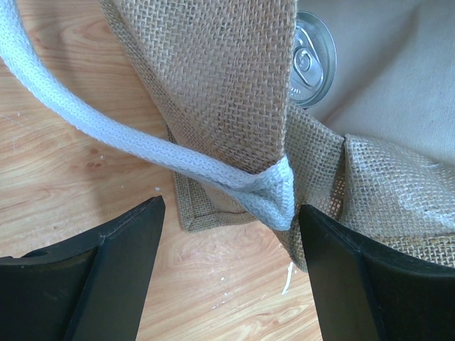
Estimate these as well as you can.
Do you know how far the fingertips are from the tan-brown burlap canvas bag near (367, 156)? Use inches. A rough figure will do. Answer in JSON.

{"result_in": 3}

